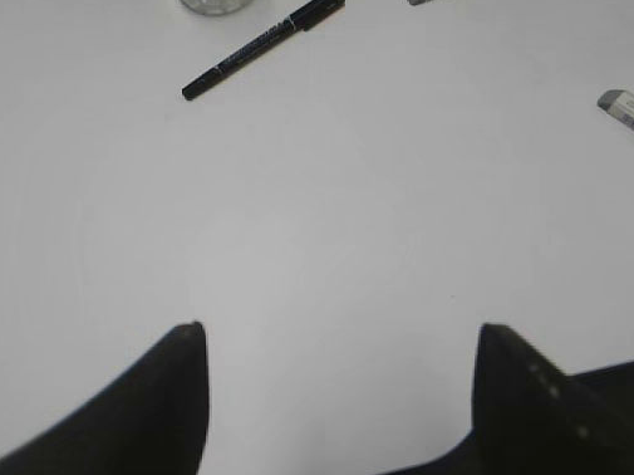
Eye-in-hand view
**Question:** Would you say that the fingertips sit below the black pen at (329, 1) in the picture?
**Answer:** yep

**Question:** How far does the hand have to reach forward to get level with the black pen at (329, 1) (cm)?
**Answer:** 36.2 centimeters

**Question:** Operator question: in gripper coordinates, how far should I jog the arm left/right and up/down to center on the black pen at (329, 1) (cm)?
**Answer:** left by 0.3 centimeters; up by 4.7 centimeters

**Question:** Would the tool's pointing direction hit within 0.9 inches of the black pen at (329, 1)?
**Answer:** nope

